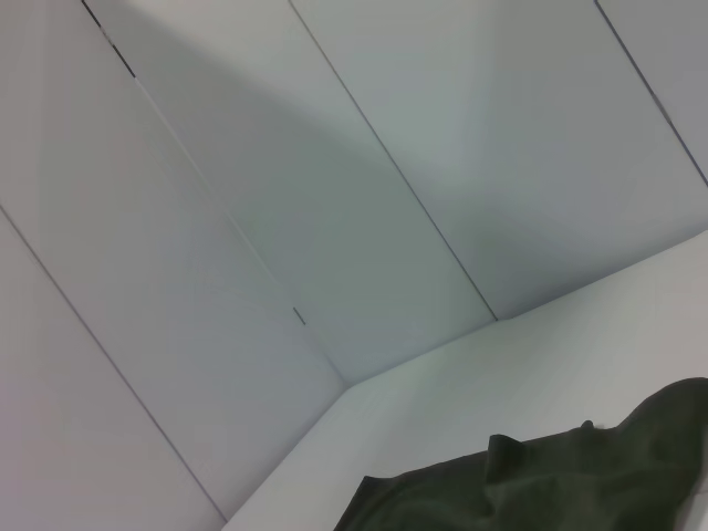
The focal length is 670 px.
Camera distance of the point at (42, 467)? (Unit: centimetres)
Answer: 99.9
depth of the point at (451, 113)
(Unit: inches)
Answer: 42.3
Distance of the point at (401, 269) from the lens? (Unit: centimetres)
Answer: 125.6
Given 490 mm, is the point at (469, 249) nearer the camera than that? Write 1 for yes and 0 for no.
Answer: 0
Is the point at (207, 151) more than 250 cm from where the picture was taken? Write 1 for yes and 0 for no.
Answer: 0
